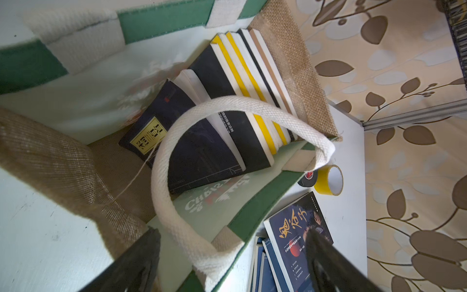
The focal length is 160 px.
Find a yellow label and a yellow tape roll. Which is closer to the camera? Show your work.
Yellow label: pixel (151, 135), depth: about 25.1 cm
Yellow tape roll: pixel (329, 183), depth: about 49.7 cm
Compare the depths: 25.1 < 49.7
Closer: yellow label
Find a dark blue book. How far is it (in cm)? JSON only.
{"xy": [287, 225], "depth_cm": 40.4}
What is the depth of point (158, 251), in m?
0.091
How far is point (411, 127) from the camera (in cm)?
65.5
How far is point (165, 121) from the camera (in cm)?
22.3
